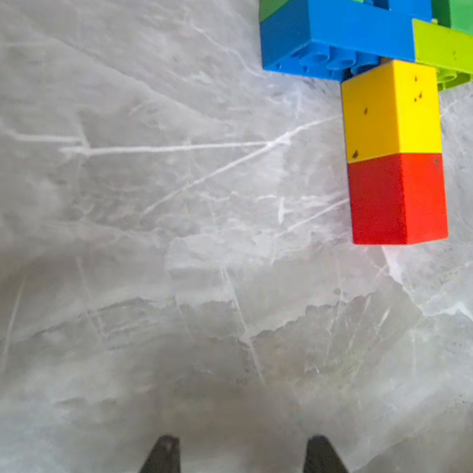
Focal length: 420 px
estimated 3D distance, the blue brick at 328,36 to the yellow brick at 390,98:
1.7 in.
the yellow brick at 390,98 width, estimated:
1.7 in.
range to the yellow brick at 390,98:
7.3 in.
